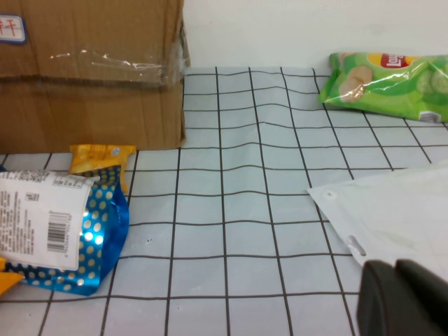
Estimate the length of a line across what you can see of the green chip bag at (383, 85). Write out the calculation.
Real size ~ 7.8 cm
Opposite edges: (383, 114), (385, 53)
Size in pixels = sqrt((385 - 383)**2 + (114 - 53)**2) = 61 px
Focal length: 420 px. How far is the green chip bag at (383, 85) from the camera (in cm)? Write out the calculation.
Distance from the camera = focal length * real size / size in pixels = 420 * 7.8 / 61 = 53.7 cm
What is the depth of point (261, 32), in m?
0.598
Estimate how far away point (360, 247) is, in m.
0.410
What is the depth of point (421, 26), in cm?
60.1
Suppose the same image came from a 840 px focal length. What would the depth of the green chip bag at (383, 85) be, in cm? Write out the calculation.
Distance from the camera = focal length * real size / size in pixels = 840 * 7.8 / 61 = 107.4 cm
